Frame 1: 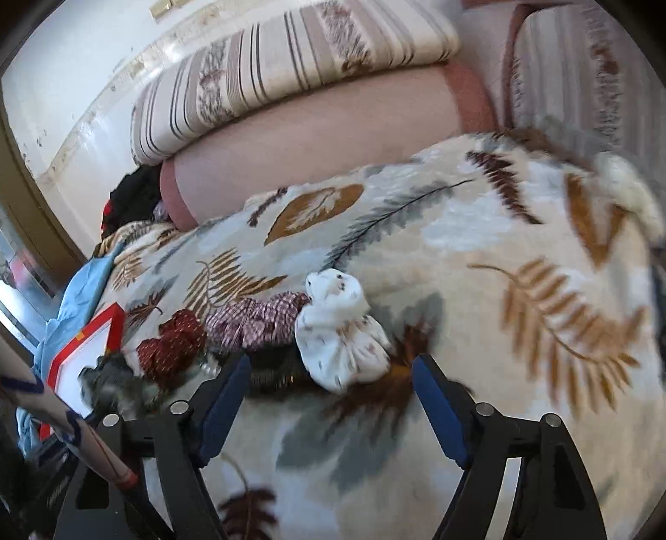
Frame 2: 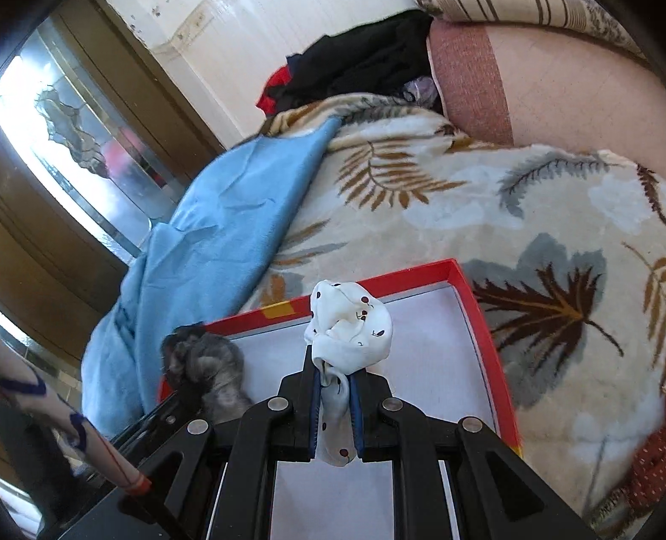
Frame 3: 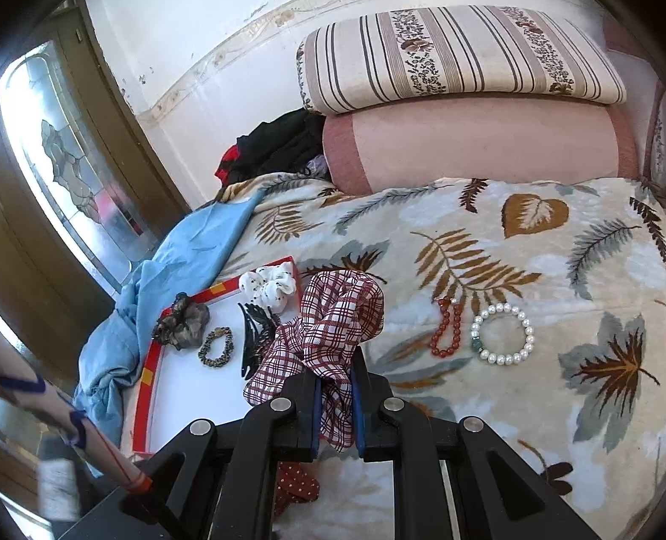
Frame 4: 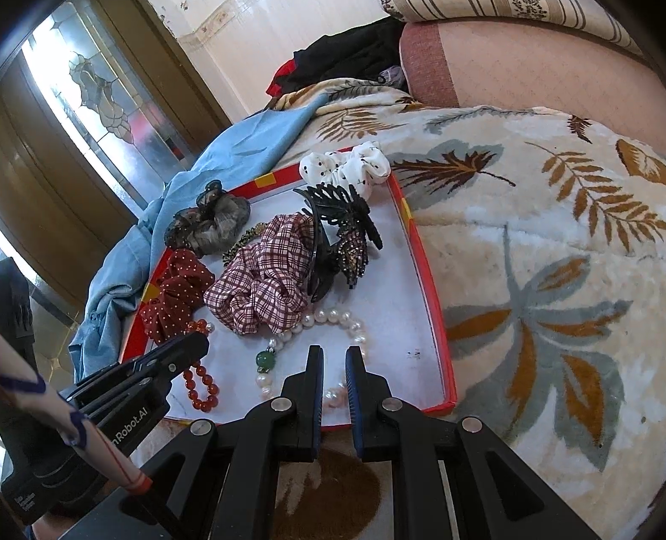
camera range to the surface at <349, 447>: 110 mm
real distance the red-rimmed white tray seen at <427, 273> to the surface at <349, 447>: 100 mm
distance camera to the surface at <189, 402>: 155 mm
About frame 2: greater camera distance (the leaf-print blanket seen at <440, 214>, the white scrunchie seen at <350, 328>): the leaf-print blanket
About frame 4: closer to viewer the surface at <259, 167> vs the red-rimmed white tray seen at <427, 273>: the red-rimmed white tray seen at <427, 273>
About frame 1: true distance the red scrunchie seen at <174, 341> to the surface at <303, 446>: 166 mm
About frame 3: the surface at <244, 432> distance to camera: 57 mm
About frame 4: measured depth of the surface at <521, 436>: 81 mm
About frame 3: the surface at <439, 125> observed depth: 429 mm
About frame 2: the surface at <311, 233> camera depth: 282 mm
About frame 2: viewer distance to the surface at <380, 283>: 177 mm
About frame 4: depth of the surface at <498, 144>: 229 mm
